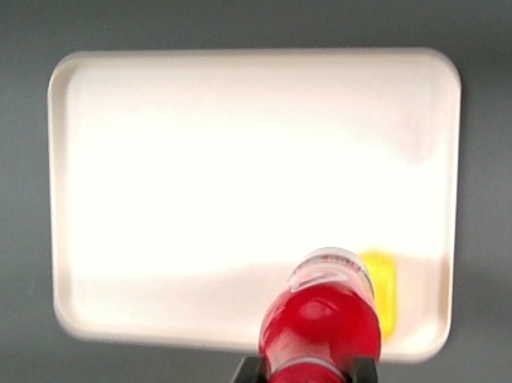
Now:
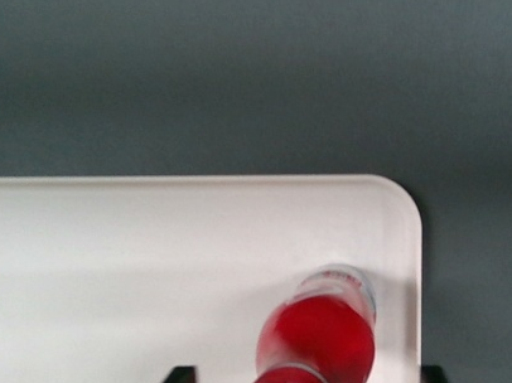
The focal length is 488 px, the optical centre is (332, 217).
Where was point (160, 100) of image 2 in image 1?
[262, 5]
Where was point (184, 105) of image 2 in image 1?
[280, 8]
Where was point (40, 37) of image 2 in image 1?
out of view
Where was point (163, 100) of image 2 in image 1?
[263, 5]
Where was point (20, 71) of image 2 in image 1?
out of view
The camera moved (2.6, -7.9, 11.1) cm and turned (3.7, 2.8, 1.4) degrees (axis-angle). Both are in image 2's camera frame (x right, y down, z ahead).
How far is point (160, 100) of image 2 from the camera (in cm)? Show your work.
In image 1: (262, 5)
Lens distortion: small
Without the rotation = (262, 5) rotated by (-3.7, -2.8, -1.4) degrees = (235, 42)
Disparity in x = 235 - 160 = 75 px
Pixels from centre = 235 - 332 = -97 px
Depth = (focal length * move right - pixels from centre * move ahead) / disparity = (488 * 2.6 - (-97) * 11.1) / 75 = (1268.8 - (-1076.7)) / 75 = 2345.5 / 75 = 31.3 cm
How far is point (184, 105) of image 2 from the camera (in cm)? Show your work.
In image 1: (280, 8)
Lens distortion: small
Without the rotation = (280, 8) rotated by (-3.7, -2.8, -1.4) degrees = (253, 45)
Disparity in x = 253 - 184 = 69 px
Pixels from centre = 253 - 332 = -79 px
Depth = (focal length * move right - pixels from centre * move ahead) / disparity = (488 * 2.6 - (-79) * 11.1) / 69 = (1268.8 - (-876.9)) / 69 = 2145.7 / 69 = 31.1 cm
